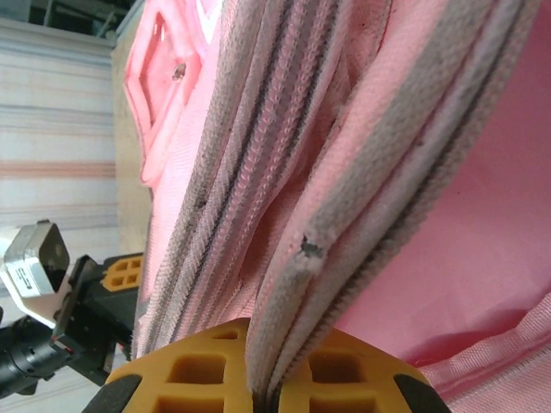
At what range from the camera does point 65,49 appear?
68.3 centimetres

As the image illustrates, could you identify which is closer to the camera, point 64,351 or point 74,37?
point 64,351

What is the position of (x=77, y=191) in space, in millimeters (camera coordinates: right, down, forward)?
(-394, -30, 711)

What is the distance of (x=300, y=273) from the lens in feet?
0.18

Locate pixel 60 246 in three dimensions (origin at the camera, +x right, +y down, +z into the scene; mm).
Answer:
(-174, 33, 289)

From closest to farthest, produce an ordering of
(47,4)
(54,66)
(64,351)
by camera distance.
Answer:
1. (64,351)
2. (54,66)
3. (47,4)

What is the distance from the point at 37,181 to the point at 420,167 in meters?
0.78

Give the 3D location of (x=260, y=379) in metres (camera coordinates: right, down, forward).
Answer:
(-0.003, 0.030, 0.063)

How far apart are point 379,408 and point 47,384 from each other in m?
0.87

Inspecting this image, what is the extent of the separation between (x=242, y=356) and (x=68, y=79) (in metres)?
0.79

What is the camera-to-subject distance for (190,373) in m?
0.07

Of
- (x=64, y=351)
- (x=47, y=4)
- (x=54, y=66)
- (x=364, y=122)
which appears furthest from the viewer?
(x=47, y=4)

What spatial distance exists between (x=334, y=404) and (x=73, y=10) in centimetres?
356.4

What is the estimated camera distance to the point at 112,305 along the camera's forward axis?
0.29 m

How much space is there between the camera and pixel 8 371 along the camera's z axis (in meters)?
0.29

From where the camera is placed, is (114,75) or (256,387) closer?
(256,387)

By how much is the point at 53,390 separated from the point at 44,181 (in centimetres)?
41.8

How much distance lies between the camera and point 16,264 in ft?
0.82

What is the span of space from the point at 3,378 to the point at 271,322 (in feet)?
1.14

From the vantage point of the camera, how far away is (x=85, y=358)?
0.27m

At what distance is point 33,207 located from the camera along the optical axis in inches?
26.42

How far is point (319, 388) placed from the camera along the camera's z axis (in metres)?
0.06

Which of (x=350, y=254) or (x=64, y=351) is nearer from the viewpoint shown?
(x=350, y=254)
